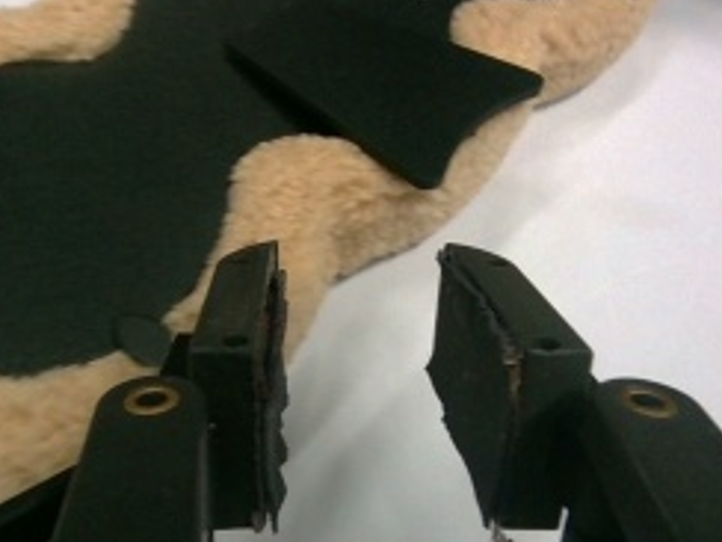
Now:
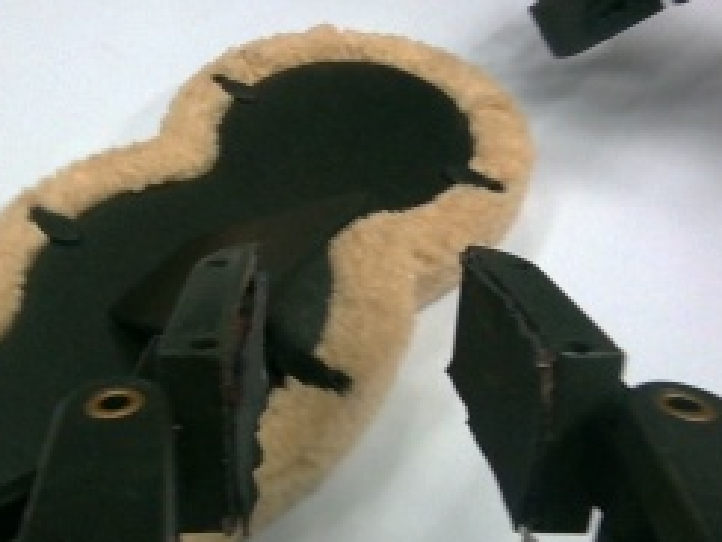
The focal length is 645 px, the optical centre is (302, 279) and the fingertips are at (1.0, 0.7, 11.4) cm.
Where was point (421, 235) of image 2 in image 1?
[550, 18]
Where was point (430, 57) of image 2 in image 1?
out of view
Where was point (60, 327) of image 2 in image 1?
[170, 48]
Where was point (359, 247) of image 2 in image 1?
[485, 18]
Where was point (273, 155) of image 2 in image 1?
out of view
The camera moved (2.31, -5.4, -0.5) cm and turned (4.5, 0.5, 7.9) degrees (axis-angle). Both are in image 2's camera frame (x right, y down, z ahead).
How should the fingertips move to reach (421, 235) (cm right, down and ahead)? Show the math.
Same point in image 1: (550, 18)
Lens distortion: small
Corrected for the turn = (550, 18) rotated by (-4.5, -0.5, -7.9) degrees = (503, 46)
Parallax in y = 46 - 235 = -189 px
Pixels from centre = 46 - 279 = -233 px
Depth = (focal length * move down - pixels from centre * move ahead) / parallax = (645 * (-5.4) - (-233) * (-0.5)) / (-189) = (-3483 - 116.5) / (-189) = -3599.5 / (-189) = 19.0 cm
Right of the camera = (x - centre x) * depth / focal length = (421 - 302) * 19.0 / 645 = 3.5 cm
Down from the camera = (y - centre y) * depth / focal length = (235 - 279) * 19.0 / 645 = -1.3 cm
From the fingertips = (right, down, depth) - fingertips = (3.5, -1.3, 19.0) - (1.0, 0.7, 11.4) = (2.5, -2.0, 7.6) cm
Between the fingers? no
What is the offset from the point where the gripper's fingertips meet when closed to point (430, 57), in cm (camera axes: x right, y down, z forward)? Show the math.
Same point in image 1: out of view, so can't triangulate
Estimated depth ≈ 25.1 cm
Right of the camera = (x - centre x) * depth / focal length = (430 - 302) * 25.1 / 645 = 5.0 cm
Down from the camera = (y - centre y) * depth / focal length = (57 - 279) * 25.1 / 645 = -8.6 cm
From the fingertips = (right, down, depth) - fingertips = (5.0, -8.6, 25.1) - (1.0, 0.7, 11.4) = (4.0, -9.3, 13.7) cm
Between the fingers? no
